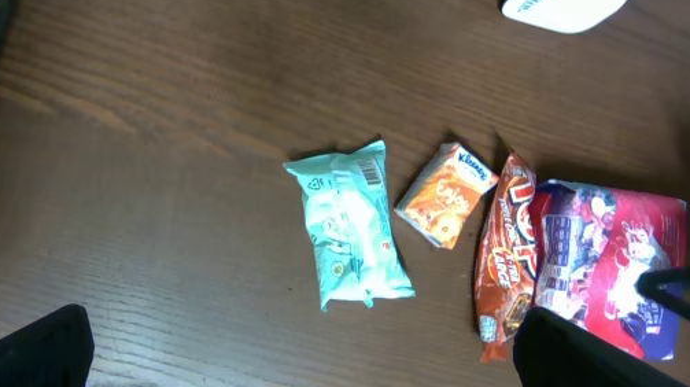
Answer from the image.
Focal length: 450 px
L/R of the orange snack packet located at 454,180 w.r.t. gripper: right
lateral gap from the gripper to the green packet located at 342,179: right 3.1 centimeters
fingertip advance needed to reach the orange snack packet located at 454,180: 24.2 centimeters
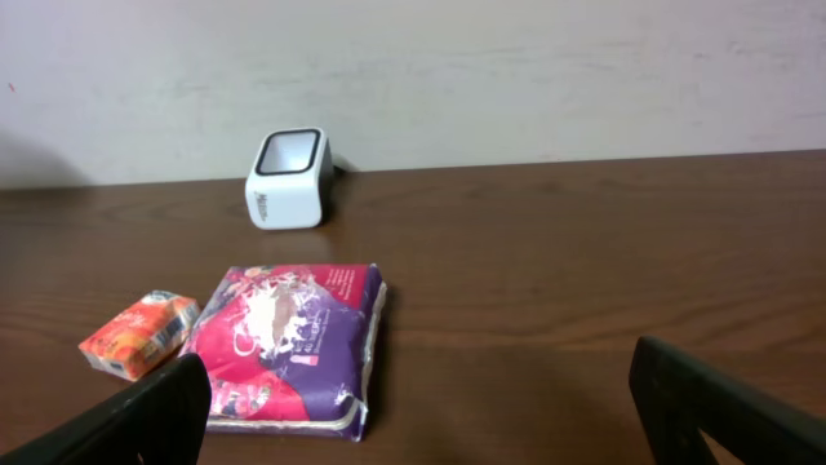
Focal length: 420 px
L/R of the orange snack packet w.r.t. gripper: left
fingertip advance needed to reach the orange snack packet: 18.6 centimeters
